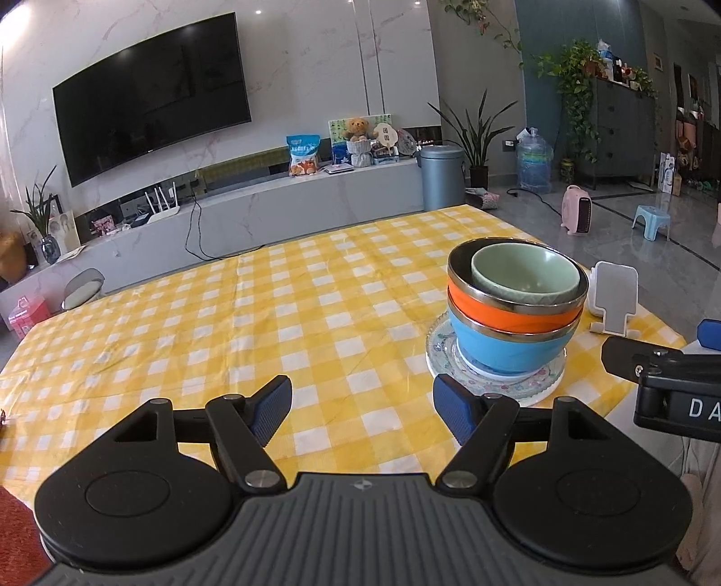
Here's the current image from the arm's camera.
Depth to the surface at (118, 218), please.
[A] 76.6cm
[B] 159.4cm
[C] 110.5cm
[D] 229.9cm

[B]

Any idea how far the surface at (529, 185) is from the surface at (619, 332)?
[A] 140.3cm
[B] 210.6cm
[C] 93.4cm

[B]

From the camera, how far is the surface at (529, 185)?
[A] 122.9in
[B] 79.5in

[B]

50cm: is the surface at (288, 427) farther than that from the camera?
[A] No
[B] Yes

[A]

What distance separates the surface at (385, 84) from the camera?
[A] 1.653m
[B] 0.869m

[A]

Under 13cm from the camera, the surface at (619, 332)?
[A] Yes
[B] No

[B]

